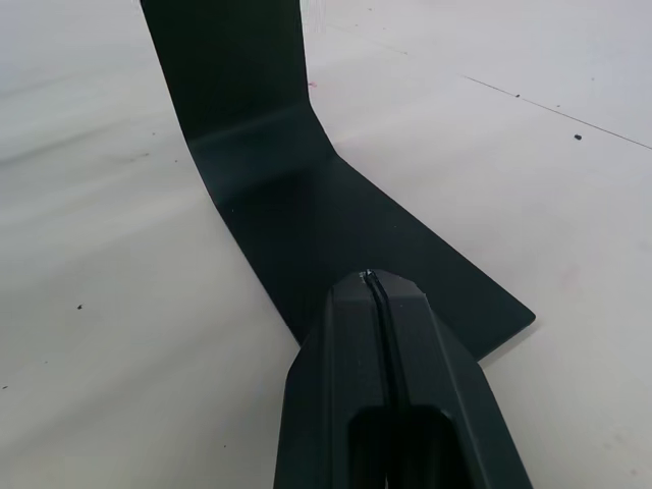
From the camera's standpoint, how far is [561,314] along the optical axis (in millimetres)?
110

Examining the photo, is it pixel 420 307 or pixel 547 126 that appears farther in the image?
pixel 547 126

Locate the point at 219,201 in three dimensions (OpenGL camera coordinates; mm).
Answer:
(-39, 15, -142)

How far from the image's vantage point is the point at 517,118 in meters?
0.191

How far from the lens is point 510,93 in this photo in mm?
208

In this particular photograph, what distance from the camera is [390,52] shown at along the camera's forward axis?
0.813ft

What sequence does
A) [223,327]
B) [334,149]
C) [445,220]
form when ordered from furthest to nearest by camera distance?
[334,149] > [445,220] > [223,327]

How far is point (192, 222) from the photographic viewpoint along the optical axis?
14.0 centimetres

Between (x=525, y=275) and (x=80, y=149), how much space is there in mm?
193

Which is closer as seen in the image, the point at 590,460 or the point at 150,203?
the point at 590,460

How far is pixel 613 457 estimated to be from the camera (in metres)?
0.086

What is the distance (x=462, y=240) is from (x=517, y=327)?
0.109ft

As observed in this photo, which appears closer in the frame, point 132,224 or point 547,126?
point 132,224

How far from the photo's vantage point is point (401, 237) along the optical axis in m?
0.128

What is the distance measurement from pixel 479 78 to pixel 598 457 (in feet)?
0.634

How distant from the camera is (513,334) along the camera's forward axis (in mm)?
104

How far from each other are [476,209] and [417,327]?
0.088m

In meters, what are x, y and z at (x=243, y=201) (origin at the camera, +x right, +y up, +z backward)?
(-0.030, 0.015, -0.141)

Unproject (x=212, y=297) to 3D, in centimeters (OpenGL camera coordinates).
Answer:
(-3.4, -1.6, -11.7)

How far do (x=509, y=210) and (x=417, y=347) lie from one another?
0.097 metres

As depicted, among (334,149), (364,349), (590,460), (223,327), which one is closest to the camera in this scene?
(364,349)

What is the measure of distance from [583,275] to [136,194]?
6.27 inches

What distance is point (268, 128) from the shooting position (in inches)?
5.95
